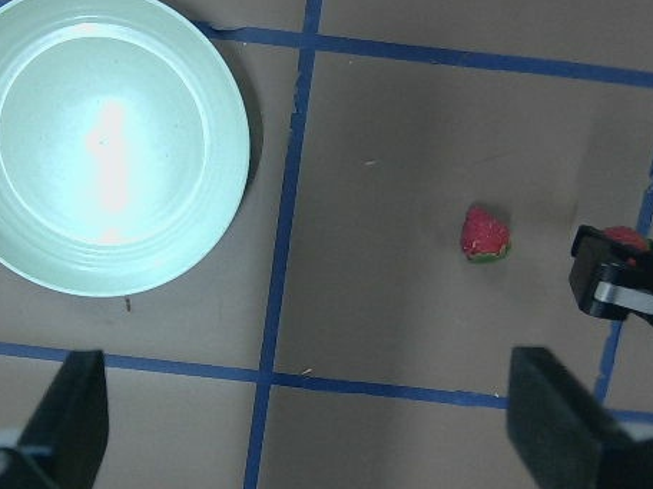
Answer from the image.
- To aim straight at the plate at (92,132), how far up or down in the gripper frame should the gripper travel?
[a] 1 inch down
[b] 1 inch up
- [b] 1 inch up
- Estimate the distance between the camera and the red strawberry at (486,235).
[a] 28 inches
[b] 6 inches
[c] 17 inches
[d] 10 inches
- [c] 17 inches
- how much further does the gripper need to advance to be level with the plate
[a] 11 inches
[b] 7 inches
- [a] 11 inches
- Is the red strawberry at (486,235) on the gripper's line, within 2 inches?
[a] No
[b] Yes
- [a] No
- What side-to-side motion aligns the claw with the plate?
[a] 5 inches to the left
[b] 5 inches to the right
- [a] 5 inches to the left
